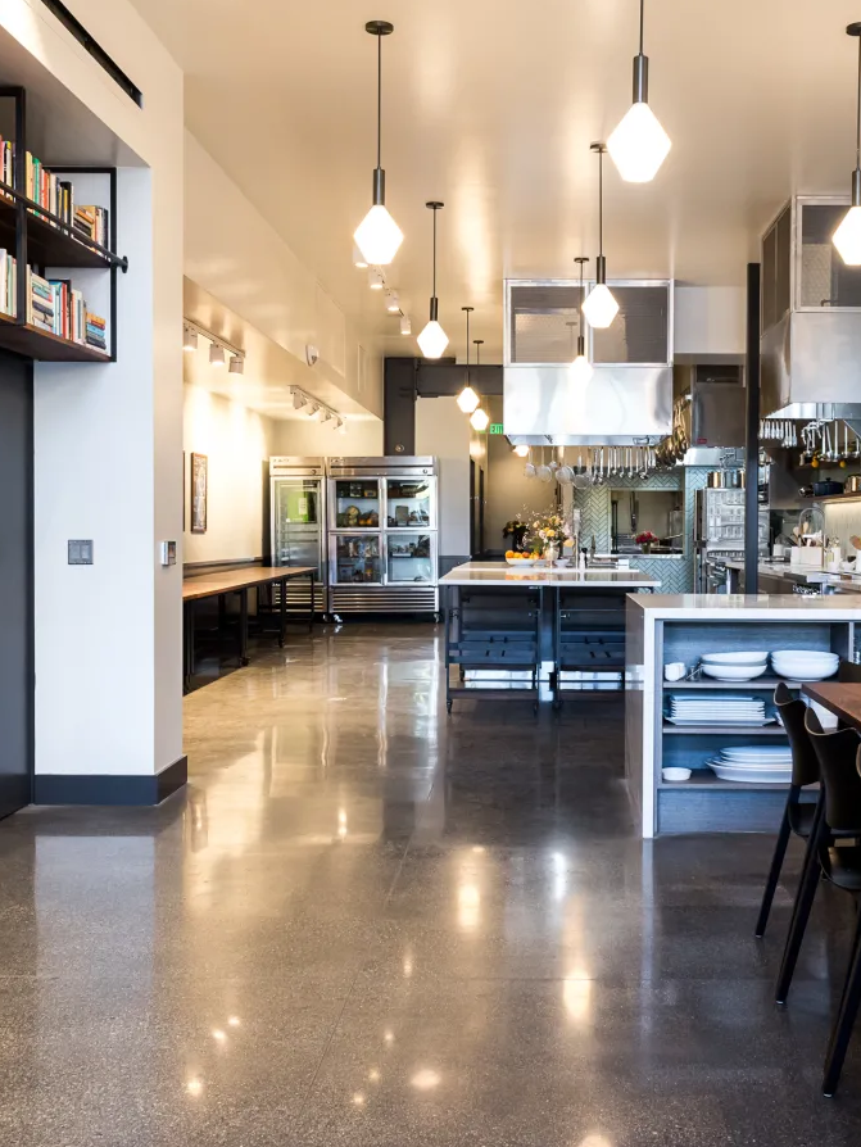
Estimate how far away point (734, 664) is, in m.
4.11
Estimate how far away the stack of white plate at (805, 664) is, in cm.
406.2
